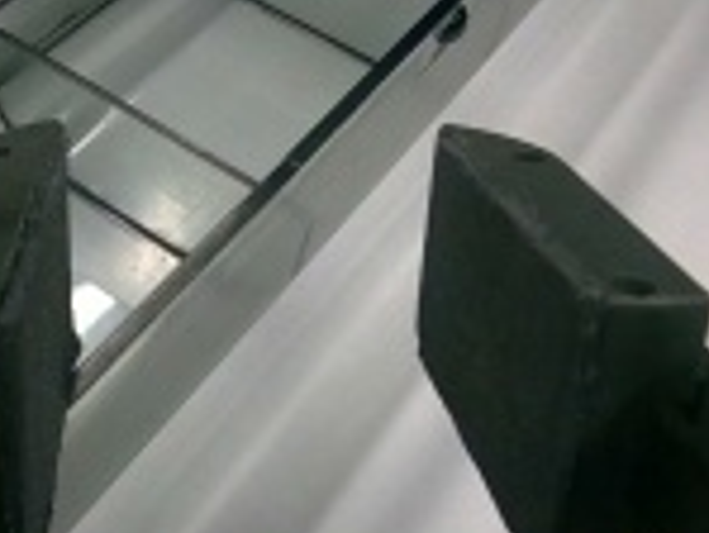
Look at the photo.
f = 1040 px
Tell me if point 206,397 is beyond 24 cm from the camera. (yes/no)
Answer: no
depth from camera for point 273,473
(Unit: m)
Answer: 0.143 m
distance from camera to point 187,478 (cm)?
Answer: 14.0 cm
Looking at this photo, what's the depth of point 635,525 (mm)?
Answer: 79 mm
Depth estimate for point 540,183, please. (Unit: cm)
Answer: 8.8 cm
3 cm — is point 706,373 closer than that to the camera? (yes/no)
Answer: no
